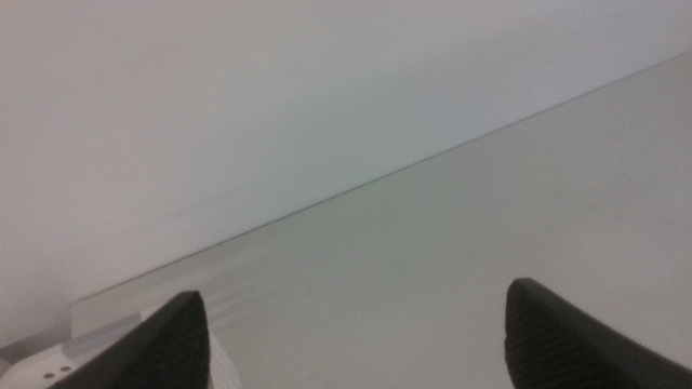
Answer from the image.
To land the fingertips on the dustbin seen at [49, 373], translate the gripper 26.9 cm to the left, 23.4 cm down and 25.3 cm forward.
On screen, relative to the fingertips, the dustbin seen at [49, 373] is lower.
